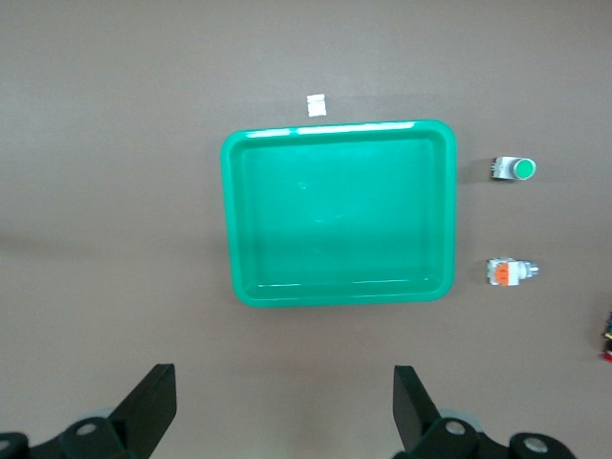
**From this vantage point, how far off is the small white tag located at (316,103)? Answer in inches.**
21.0 inches

**From this vantage point, how far off is point (300,120)? Answer in inches.**
21.3 inches

**From this vantage point, how far off is point (131,177)? Answer in inches.**
22.5 inches

**From this vantage point, how far off is the green tray located at (338,210)? Answer in inches.**
22.4 inches

**From this vantage point, how far off is point (325,54)? Answer in inches.**
20.4 inches

**From this vantage point, how far off is point (84,405)? Answer in inches.**
26.5 inches

**Give the depth of point (575,104) relative to the camera. Answer in inches.**
20.4 inches

